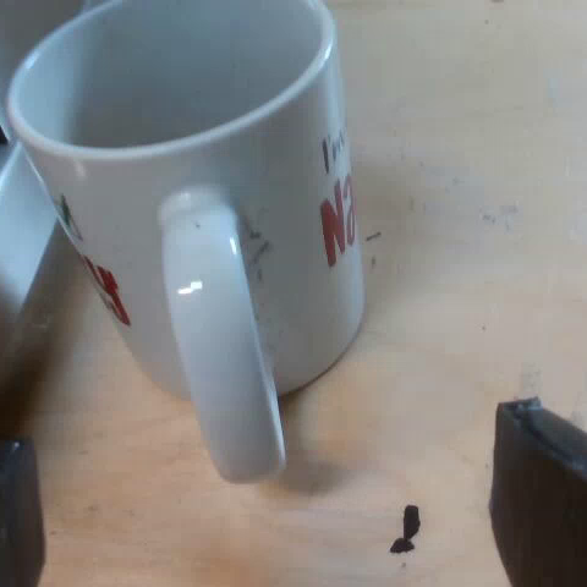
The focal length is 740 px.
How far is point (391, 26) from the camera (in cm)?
36.5
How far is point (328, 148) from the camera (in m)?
0.182
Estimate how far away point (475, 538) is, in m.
0.187
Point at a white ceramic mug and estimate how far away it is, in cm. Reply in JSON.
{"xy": [180, 125], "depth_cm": 23.0}
